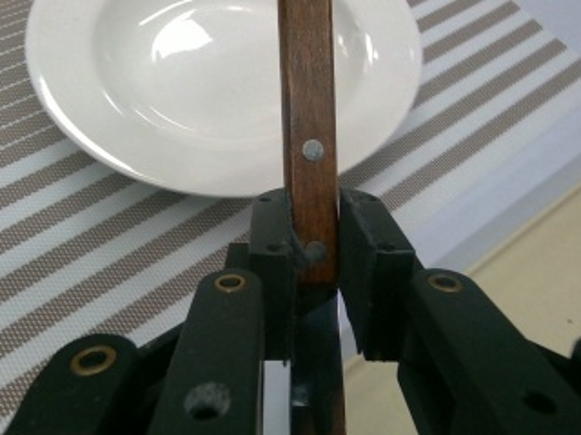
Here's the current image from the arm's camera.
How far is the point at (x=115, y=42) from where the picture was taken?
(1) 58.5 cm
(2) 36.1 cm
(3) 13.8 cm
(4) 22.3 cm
(4)
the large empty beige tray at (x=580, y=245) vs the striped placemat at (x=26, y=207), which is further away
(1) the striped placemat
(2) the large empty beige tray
(2)
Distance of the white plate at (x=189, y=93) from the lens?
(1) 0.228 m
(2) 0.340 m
(1)
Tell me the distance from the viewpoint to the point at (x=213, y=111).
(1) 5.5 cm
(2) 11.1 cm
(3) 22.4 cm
(3)
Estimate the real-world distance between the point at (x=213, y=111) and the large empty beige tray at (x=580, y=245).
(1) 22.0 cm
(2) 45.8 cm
(1)
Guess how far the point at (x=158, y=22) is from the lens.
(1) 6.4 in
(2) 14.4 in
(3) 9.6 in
(3)
